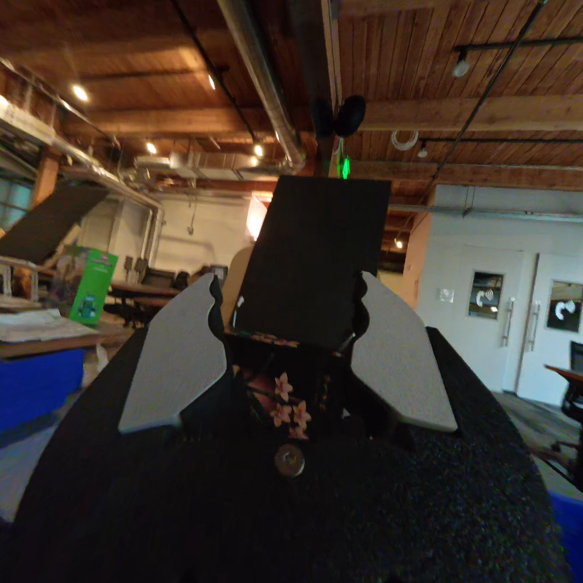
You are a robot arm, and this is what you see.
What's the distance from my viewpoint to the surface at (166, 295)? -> Somewhere near 2.732 metres.
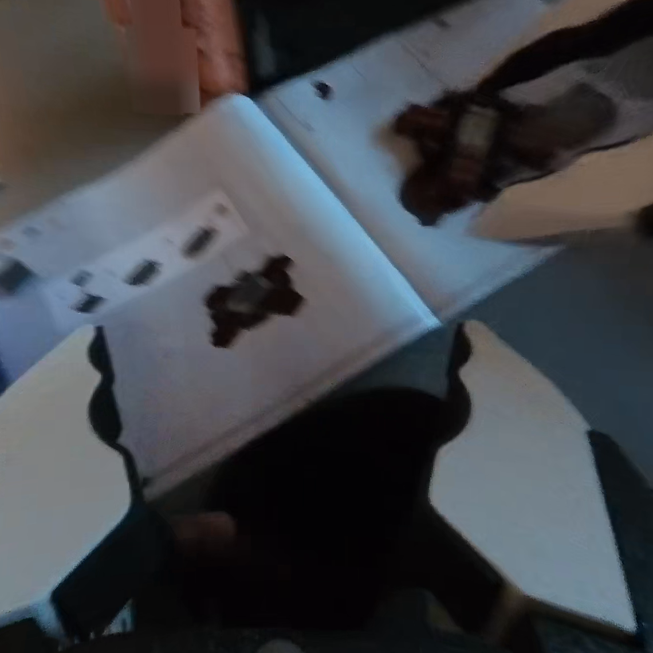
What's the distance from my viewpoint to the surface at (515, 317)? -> Somewhere near 0.233 metres.
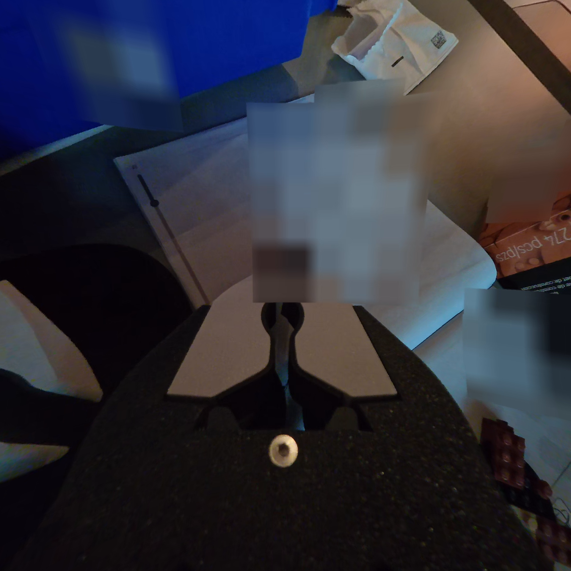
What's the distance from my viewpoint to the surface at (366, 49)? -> Somewhere near 0.177 metres.
